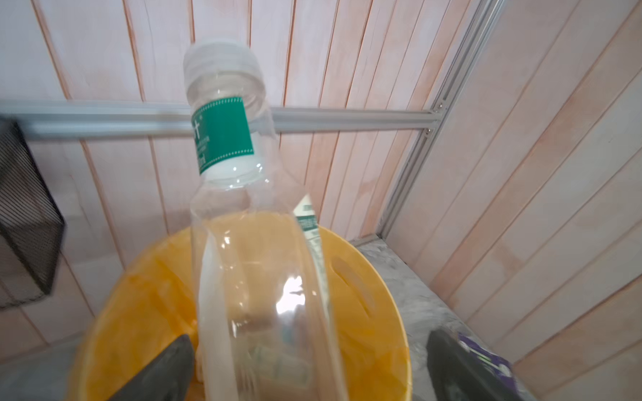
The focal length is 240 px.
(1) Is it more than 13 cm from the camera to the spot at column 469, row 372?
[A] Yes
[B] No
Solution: B
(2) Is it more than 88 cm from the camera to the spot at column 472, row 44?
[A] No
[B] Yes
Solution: A
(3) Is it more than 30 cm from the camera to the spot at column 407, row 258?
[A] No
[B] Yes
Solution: B
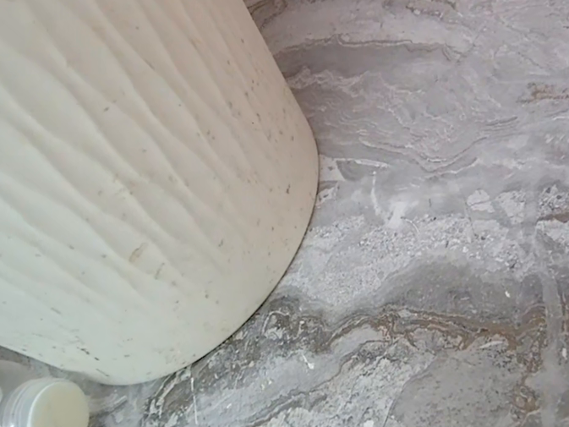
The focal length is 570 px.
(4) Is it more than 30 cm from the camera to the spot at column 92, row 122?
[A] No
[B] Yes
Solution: A
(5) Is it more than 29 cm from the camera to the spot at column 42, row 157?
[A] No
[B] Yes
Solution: A
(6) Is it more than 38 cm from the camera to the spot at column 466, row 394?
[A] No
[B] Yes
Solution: A
